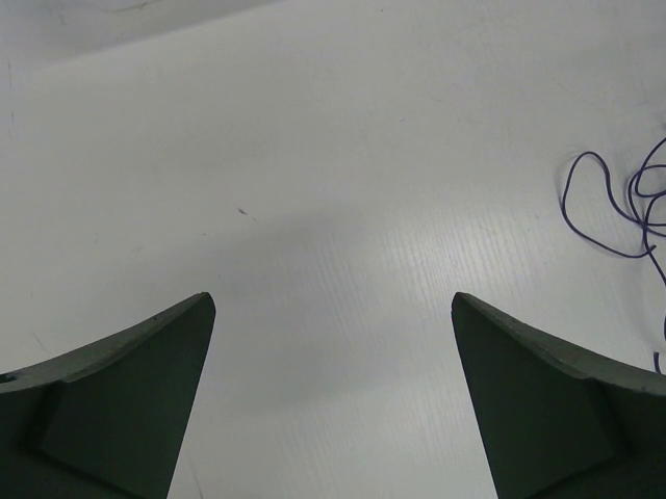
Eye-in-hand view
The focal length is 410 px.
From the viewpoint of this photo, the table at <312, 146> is 30.0cm away.
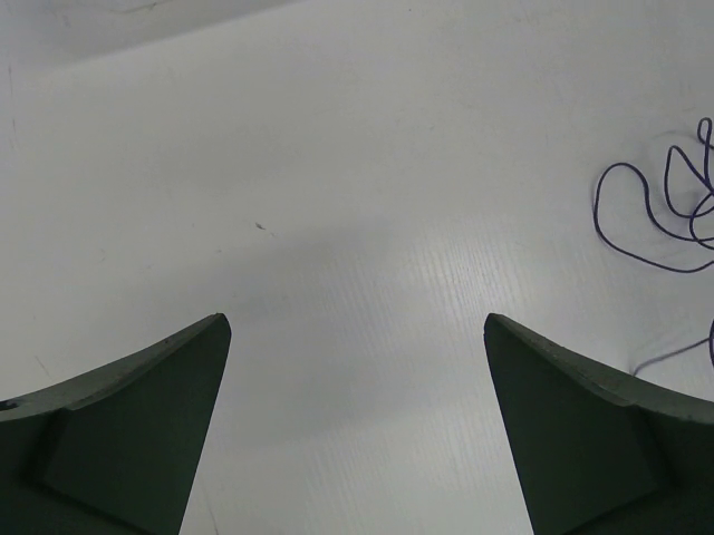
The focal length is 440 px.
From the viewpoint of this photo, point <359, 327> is 29.6cm away.
